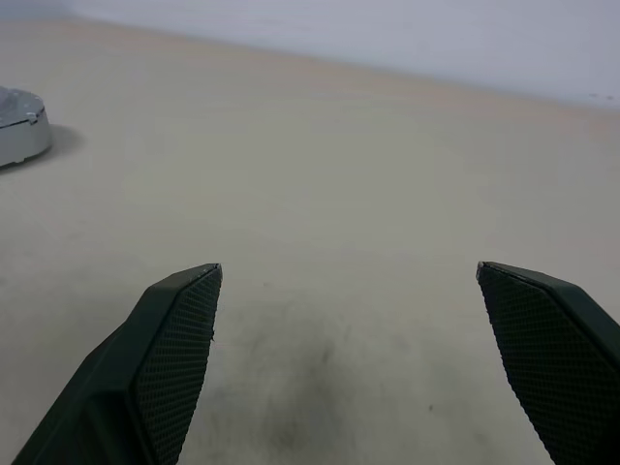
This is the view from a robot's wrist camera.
Which sits further from the lens, the puck seen at column 20, row 125 or the spot at pixel column 563, row 289? -> the puck seen at column 20, row 125
Give the 3D distance separating the puck seen at column 20, row 125 and the spot at pixel column 563, row 289. -> 30.2 cm
Measure the straight-line distance from the spot at pixel column 596, row 342 to the spot at pixel column 550, row 332. -> 1.0 cm
The spot at pixel column 550, row 332 or the spot at pixel column 456, row 416: which one is nearer the camera? -> the spot at pixel column 550, row 332
Tell me which of the spot at pixel column 288, row 326 and the spot at pixel column 427, row 411 is more distant from the lens. -> the spot at pixel column 288, row 326
Which object, the spot at pixel column 596, row 342 or the spot at pixel column 443, row 425, has more distance to the camera? -> the spot at pixel column 443, row 425
How far apart, point to point, are the spot at pixel column 427, row 411 and the spot at pixel column 456, row 416? -> 1.0 cm
